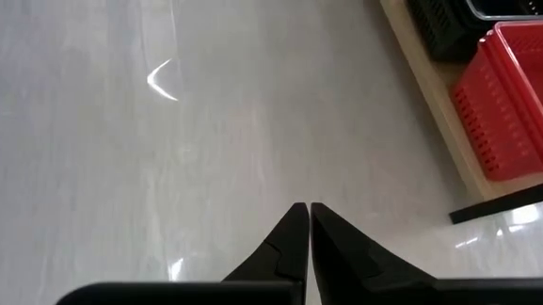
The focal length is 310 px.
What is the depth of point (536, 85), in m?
0.285
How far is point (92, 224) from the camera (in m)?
0.229
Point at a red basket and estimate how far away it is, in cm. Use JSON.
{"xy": [520, 90], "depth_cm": 20.7}
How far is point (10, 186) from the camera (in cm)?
22.9
